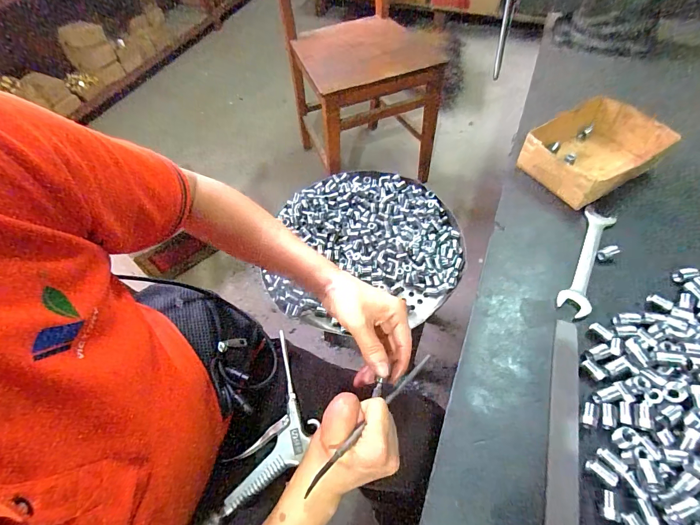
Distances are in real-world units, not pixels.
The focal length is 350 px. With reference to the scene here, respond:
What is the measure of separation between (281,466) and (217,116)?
1696mm

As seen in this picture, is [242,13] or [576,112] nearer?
[576,112]

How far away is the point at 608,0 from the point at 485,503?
0.888 metres

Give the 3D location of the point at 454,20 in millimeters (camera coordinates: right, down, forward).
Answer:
(627, -1449, 2100)

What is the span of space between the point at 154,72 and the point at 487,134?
1.652 metres

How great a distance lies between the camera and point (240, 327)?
0.457 metres

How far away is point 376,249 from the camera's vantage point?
2.276 feet

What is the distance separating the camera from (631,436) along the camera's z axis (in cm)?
30.2

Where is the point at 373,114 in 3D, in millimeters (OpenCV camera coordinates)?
(68, -428, 1012)

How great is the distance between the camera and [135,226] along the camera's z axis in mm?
273

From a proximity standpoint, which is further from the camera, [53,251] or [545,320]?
[545,320]

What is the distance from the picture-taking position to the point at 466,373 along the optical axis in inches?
13.97

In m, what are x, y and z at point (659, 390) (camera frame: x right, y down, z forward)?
(0.284, 0.117, 0.321)

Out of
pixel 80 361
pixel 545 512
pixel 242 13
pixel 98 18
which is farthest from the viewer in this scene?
pixel 242 13

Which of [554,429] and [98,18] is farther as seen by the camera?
[98,18]

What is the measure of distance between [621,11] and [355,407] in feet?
2.870

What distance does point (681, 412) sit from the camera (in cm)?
30.5

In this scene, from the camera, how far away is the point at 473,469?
309 millimetres

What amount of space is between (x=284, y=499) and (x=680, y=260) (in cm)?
50.9

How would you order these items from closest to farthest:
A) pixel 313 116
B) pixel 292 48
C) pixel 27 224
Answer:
pixel 27 224 → pixel 292 48 → pixel 313 116

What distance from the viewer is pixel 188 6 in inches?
83.39

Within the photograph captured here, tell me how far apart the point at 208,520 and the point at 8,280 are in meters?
0.309

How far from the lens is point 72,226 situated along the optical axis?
21.1cm
